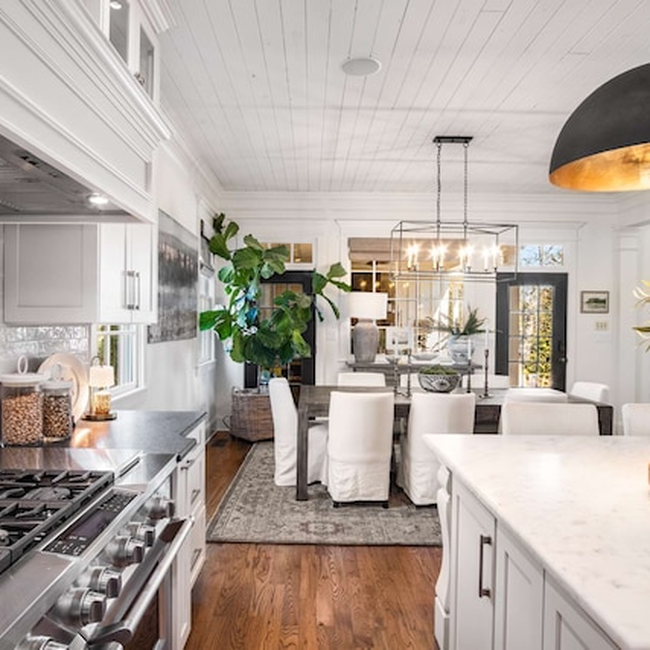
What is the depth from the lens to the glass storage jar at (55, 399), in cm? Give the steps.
Edge pixels: (56, 365), (57, 441)
True size across the line of sight ≈ 29.7 cm
Size in pixels = √((57 − 56)² + (441 − 365)²) = 76 px
Focal length ≈ 570 px
Depth = focal length × true size / size in pixels = 570 × 29.7 / 76 = 222.8 cm
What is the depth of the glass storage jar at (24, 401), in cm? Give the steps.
Edge pixels: (21, 356), (21, 445)
True size across the line of sight ≈ 32.8 cm
Size in pixels = 445 − 356 = 89 px
Depth = focal length × true size / size in pixels = 570 × 32.8 / 89 = 210.1 cm
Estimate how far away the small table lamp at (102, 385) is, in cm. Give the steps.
Edge pixels: (97, 357), (95, 420)
True size across the line of sight ≈ 29.3 cm
Size in pixels = √((97 − 95)² + (420 − 357)²) = 63 px
Depth = focal length × true size / size in pixels = 570 × 29.3 / 63 = 265.1 cm
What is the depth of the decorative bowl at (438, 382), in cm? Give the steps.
Edge pixels: (417, 379), (459, 379)
True size across the line of sight ≈ 31.6 cm
Size in pixels = 459 − 417 = 42 px
Depth = focal length × true size / size in pixels = 570 × 31.6 / 42 = 428.9 cm
